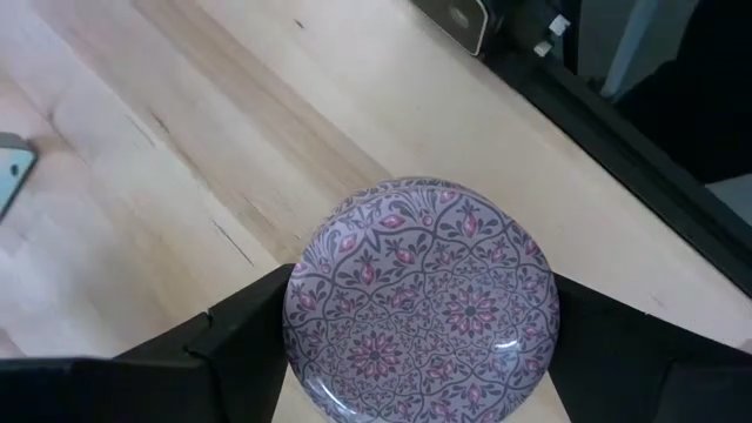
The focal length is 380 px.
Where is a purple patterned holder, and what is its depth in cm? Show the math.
Location: (421, 301)
Opposite edges: (286, 300), (557, 300)
Size in pixels = 557 - 286 = 271 px
Real size: about 5.9 cm
Depth = focal length * real size / size in pixels = 380 * 5.9 / 271 = 8.3 cm
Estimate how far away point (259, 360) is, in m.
0.077
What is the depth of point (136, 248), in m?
0.233
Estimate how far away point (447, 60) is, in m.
0.182
